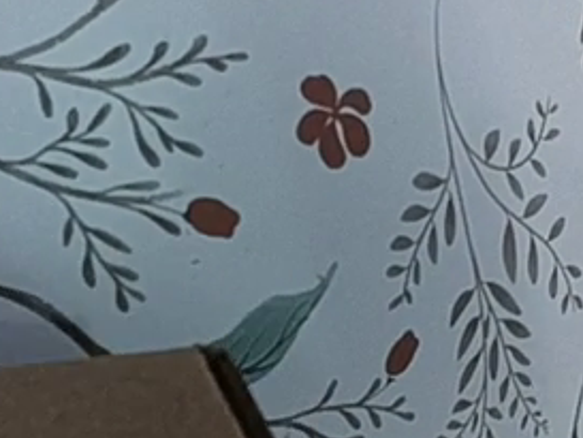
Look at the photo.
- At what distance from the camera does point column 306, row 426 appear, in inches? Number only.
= 5.2
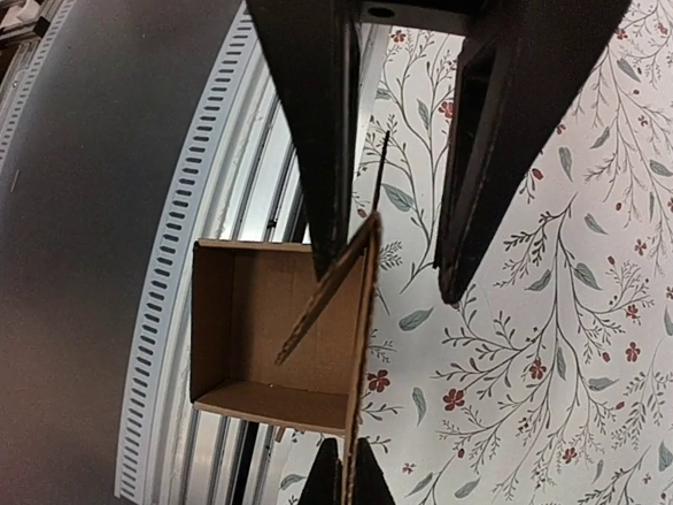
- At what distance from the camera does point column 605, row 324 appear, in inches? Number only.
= 10.8
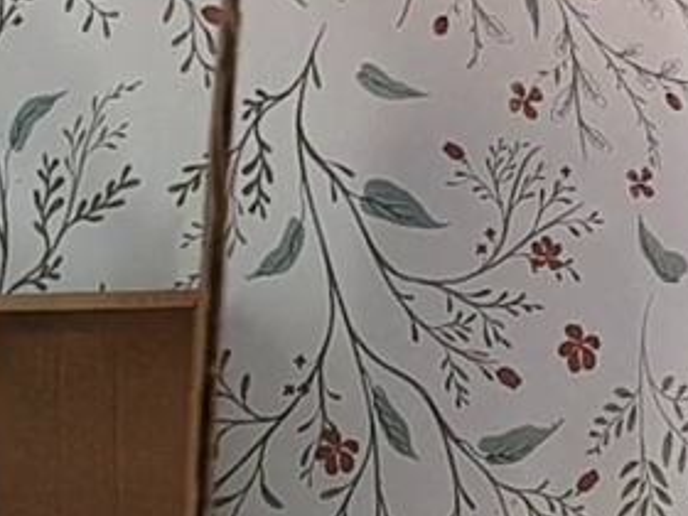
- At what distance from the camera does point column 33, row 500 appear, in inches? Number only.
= 10.1
